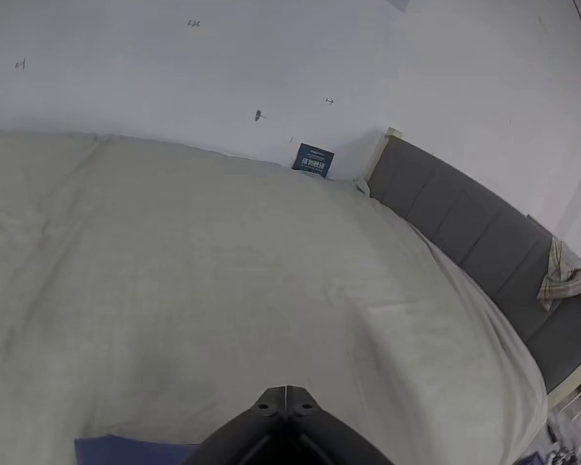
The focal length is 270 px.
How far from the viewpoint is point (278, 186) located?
2.883 feet

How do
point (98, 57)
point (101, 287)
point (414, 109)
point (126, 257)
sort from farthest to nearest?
point (414, 109)
point (98, 57)
point (126, 257)
point (101, 287)

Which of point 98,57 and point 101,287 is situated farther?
point 98,57

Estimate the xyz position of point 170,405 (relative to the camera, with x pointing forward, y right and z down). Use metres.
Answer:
(0.223, -0.123, 0.173)

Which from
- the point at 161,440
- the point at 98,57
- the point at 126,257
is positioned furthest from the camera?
the point at 98,57

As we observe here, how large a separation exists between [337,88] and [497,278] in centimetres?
94.2

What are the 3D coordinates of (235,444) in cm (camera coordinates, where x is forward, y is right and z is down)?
(6.1, -1.6, 6.0)

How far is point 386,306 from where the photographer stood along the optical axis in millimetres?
514

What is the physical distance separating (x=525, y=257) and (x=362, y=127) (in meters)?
0.895

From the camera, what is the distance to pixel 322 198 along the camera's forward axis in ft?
3.018

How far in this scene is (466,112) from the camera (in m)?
1.345

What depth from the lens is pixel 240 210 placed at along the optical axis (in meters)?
0.630

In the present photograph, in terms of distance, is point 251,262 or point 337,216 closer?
point 251,262

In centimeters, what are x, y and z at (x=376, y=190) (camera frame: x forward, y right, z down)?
(120.2, 38.6, -19.4)

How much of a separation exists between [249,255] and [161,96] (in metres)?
0.771

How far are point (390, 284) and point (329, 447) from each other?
22.63 inches

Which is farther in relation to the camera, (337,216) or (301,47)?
(301,47)

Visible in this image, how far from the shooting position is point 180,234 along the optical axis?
0.466 metres

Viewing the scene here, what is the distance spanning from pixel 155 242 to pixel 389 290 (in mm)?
477

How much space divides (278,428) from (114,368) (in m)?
0.251

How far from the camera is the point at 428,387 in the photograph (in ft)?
1.213

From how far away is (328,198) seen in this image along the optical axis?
94.1cm

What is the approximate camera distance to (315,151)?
1217 millimetres
